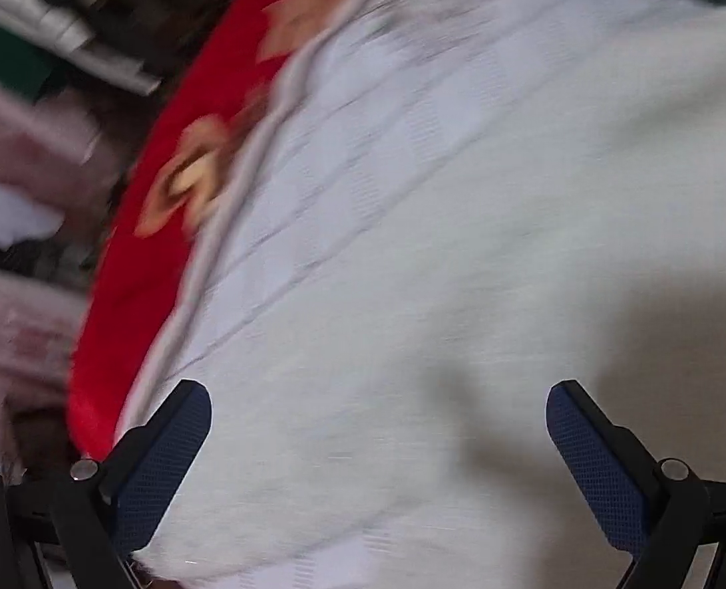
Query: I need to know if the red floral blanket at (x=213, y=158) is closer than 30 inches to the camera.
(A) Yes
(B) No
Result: (A)
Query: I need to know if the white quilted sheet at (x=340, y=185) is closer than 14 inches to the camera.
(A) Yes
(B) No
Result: (A)
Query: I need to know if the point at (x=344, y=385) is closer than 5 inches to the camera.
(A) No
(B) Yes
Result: (A)
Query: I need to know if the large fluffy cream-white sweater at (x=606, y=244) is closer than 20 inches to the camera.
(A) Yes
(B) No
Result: (A)
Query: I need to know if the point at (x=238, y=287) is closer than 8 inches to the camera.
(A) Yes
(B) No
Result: (B)
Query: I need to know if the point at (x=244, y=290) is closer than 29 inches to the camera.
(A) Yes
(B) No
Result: (A)
